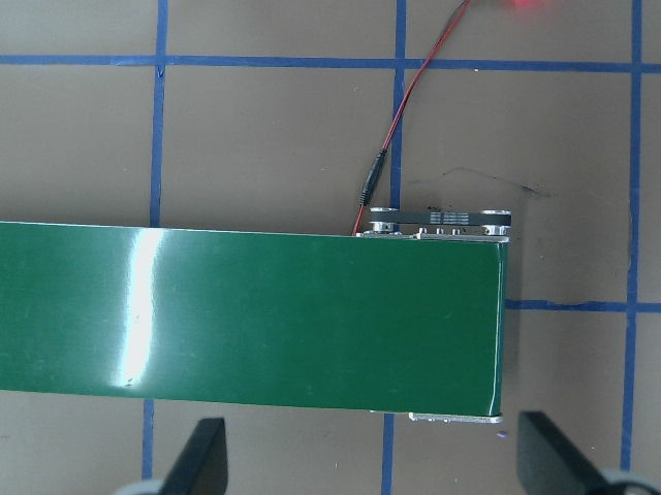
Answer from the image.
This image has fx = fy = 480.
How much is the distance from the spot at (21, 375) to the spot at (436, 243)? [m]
0.387 m
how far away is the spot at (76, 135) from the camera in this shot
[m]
0.487 m
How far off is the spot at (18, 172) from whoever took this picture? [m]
0.488 m
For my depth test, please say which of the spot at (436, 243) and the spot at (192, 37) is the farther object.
The spot at (192, 37)
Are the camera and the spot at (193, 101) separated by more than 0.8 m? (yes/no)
No
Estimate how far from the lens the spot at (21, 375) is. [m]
0.425 m
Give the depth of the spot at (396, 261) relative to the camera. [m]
0.414 m
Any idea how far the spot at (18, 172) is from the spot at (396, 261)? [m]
0.396 m
